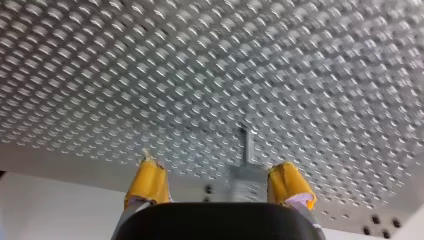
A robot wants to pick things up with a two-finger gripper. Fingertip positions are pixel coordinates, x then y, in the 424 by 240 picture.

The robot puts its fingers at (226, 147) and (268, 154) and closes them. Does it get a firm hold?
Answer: Yes

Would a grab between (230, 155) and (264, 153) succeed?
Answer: Yes

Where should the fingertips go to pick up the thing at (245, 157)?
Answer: [[235, 149], [260, 150]]

